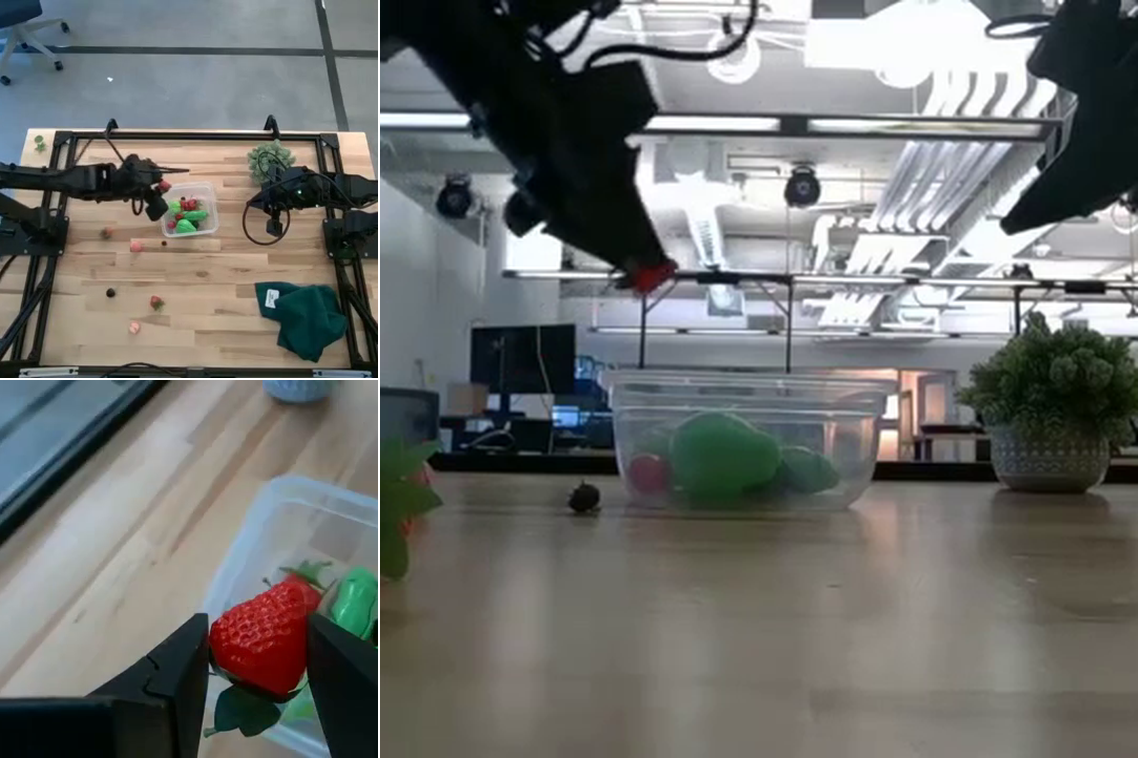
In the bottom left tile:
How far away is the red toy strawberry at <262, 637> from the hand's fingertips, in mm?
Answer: 13
